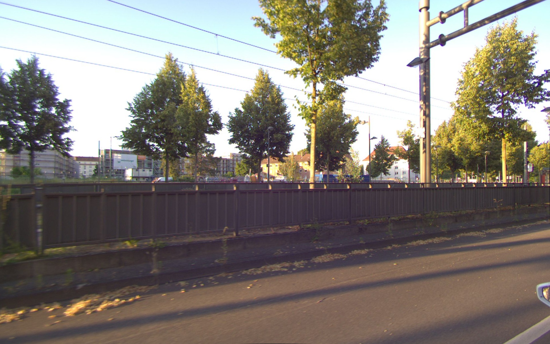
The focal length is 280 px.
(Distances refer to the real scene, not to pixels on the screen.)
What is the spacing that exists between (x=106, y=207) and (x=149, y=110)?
1038 inches

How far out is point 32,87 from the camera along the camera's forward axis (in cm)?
2072

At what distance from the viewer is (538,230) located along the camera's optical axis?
8327 millimetres

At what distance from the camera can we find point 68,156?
79.9ft

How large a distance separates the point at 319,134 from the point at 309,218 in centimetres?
1453

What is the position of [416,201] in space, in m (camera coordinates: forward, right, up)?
(8.02, 3.98, -0.74)

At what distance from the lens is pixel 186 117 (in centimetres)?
1630

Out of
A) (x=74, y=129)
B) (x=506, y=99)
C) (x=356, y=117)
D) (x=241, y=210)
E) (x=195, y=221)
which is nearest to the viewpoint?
(x=195, y=221)

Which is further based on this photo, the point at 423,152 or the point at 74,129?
the point at 74,129

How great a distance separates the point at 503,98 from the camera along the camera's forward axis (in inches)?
423

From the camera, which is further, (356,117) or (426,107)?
(356,117)

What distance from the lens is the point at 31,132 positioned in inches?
842

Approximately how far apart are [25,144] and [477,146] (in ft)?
140

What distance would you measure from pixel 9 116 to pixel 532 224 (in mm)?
31055

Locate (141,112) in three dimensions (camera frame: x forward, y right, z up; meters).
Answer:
(25.82, -12.37, 5.42)

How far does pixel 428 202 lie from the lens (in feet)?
27.2

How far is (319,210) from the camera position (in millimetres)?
6260

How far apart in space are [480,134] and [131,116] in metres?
25.7

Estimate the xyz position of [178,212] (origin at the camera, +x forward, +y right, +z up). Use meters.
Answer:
(4.74, -1.65, -0.62)

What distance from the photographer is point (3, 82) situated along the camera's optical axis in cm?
2037

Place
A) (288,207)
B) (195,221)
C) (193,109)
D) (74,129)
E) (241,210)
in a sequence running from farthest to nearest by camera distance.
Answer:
(74,129) → (193,109) → (288,207) → (241,210) → (195,221)

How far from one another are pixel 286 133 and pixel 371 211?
964 inches

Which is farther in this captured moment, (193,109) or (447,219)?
(193,109)
